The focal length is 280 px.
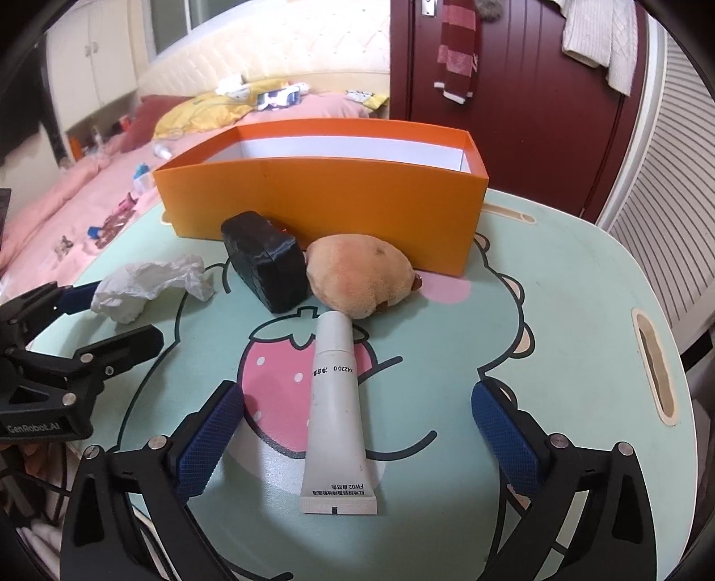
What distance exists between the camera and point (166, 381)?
117mm

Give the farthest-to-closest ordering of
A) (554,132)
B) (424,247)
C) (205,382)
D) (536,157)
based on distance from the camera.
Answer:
(536,157) → (554,132) → (424,247) → (205,382)

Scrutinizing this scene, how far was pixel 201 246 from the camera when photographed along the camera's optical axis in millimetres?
194

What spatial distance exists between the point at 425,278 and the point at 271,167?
0.368 feet

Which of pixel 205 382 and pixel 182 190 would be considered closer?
pixel 205 382

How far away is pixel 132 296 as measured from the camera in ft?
0.41

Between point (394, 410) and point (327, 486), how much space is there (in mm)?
45

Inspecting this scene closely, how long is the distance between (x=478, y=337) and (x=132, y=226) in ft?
1.20

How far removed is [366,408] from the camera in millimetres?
113

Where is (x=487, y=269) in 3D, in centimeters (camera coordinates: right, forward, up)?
(8.8, 17.1, 2.3)

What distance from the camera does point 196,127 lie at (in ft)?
2.29

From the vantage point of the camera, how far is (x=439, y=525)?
0.251 feet

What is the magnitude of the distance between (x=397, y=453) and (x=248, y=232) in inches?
5.02

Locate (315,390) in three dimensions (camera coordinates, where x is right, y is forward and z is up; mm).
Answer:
(-16, 103, -34)

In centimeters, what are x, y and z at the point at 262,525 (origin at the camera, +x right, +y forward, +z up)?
(-3.6, 7.6, -8.5)

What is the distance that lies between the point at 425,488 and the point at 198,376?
11.8 cm

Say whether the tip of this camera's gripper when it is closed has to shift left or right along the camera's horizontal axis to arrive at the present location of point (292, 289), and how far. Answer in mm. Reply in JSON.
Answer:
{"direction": "left", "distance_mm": 34}

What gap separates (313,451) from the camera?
0.297 feet

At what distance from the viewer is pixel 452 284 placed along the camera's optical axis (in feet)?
0.53

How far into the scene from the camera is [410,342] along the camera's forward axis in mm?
135

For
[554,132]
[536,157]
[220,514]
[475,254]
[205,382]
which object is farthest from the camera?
[536,157]

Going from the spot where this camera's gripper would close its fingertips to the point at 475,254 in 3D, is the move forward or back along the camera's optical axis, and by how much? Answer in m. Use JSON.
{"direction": "forward", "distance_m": 0.052}

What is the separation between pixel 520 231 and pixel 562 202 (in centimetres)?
78.8

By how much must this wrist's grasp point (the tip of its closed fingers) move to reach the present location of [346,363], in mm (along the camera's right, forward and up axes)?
(-5, -21, 13)

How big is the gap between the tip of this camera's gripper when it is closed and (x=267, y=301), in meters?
0.06

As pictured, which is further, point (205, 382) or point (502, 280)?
point (502, 280)

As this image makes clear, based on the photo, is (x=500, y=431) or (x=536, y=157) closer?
(x=500, y=431)
